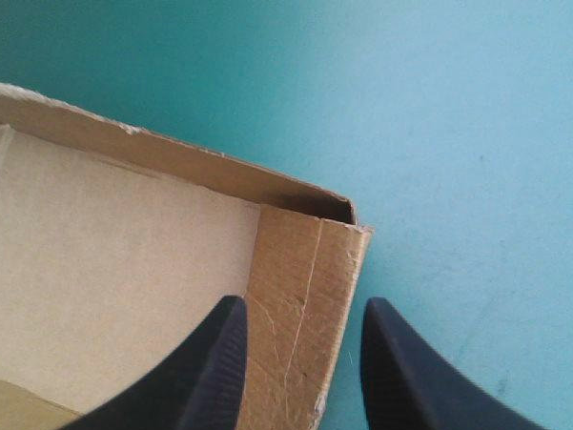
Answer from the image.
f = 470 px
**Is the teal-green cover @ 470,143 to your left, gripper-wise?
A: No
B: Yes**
A

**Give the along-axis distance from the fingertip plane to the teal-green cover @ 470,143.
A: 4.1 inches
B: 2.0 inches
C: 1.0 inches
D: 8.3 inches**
D

